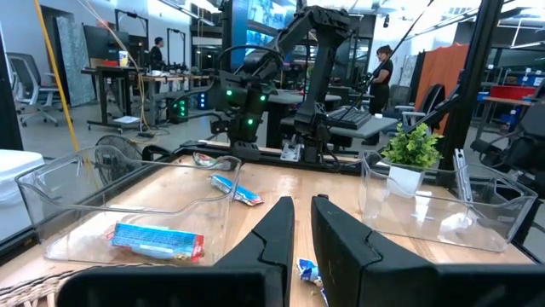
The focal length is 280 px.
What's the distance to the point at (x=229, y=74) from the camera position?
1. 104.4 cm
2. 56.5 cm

2. 56.5 cm

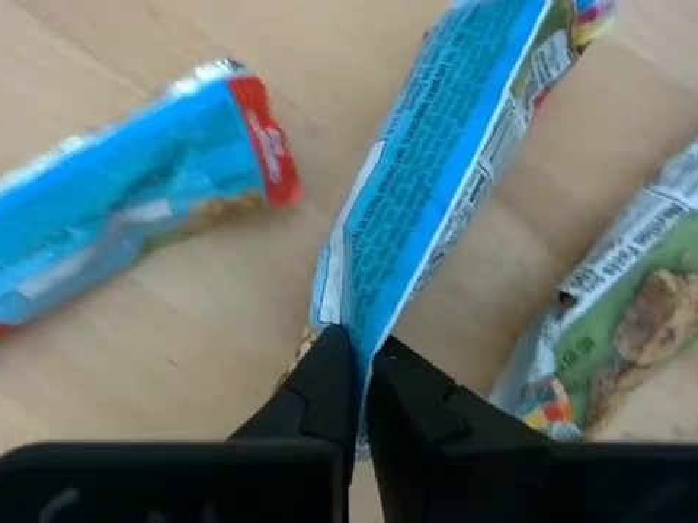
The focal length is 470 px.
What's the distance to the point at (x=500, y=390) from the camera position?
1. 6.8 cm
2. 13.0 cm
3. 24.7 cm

2. 13.0 cm

